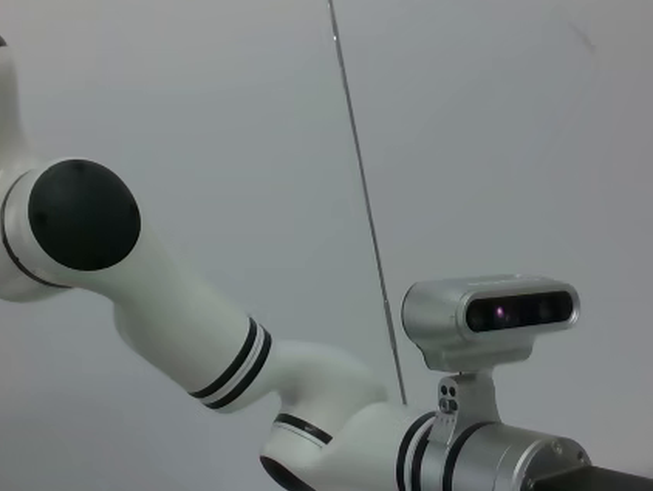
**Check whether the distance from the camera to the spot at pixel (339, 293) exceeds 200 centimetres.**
no

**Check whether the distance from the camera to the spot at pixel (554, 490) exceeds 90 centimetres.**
no

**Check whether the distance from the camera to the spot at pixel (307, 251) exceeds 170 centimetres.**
no

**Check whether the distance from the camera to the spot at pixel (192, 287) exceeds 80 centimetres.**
no

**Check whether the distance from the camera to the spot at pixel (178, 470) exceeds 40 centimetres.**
yes

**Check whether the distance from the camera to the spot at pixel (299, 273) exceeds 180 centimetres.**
no

